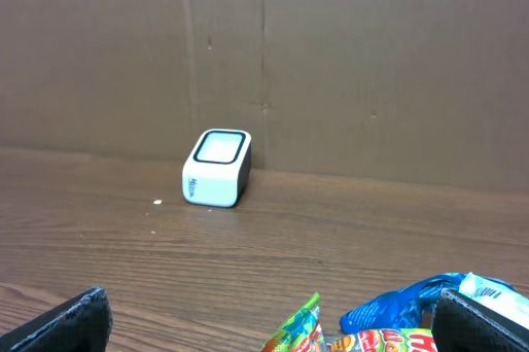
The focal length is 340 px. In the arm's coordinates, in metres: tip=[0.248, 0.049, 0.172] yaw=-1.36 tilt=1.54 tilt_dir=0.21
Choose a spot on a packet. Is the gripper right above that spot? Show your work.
Packet: pixel (377, 349)
Spot straight below the gripper: below the image
Error right in the image ≈ 0.080 m
Error up in the image ≈ 0.098 m
Image right, in the arm's axes = (cos(yaw), sin(yaw)) = (cos(-1.36), sin(-1.36)) = (0.209, -0.978)
Image up, in the arm's axes = (-sin(yaw), cos(yaw)) = (0.978, 0.209)
Move = error right × image right + error up × image up = 0.080 × (0.209, -0.978) + 0.098 × (0.978, 0.209) = (0.113, -0.058) m
New position = tip + move = (0.248, 0.049) + (0.113, -0.058) = (0.361, -0.009) m
Distance to move = √(0.113² + (-0.058)²) = 0.127 m
Lined up (within 0.02 m)? 0.127 ≥ 0.02, so no
